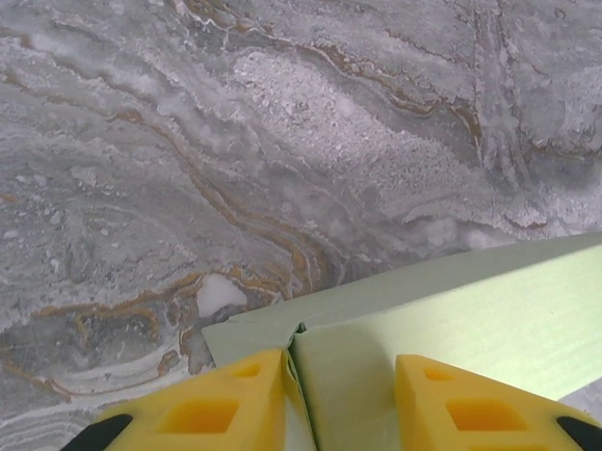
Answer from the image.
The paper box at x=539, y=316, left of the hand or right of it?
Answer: Right.
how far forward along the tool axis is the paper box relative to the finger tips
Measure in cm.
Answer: 2.6 cm.
